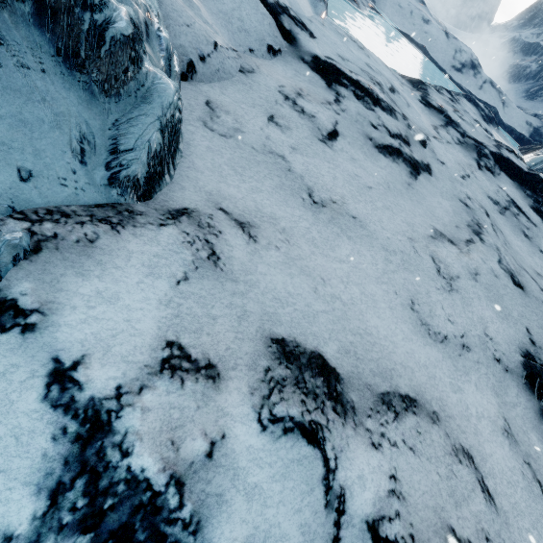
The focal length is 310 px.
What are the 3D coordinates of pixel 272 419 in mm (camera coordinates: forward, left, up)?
(2640, -14, -1248)

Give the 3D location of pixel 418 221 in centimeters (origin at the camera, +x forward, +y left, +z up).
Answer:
(679, -334, 114)

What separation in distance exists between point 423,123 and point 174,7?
10.4 m

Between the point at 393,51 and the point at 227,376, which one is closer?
the point at 227,376

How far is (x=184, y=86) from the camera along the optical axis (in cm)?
504

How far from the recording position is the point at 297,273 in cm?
402

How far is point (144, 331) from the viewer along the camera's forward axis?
255 cm

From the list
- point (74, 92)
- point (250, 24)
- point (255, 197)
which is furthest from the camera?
point (250, 24)

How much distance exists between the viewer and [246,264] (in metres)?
3.60

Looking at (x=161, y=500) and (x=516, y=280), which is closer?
(x=161, y=500)

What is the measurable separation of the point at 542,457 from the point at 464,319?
90.4 inches

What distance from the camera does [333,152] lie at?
251 inches

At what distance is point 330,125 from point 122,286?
19.7 ft

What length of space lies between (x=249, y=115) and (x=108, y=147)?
10.3 ft

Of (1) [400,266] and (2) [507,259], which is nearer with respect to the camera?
(1) [400,266]

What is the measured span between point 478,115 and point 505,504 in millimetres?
28632

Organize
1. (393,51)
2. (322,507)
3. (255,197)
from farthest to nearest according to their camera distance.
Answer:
(393,51) > (255,197) > (322,507)

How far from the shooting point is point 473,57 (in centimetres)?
3665

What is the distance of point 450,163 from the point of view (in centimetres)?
1050

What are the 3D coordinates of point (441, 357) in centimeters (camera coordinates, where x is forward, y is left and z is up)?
(461, -260, -130)

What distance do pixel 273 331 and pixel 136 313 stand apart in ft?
4.37

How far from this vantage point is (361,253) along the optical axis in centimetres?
507

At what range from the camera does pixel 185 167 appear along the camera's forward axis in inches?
161
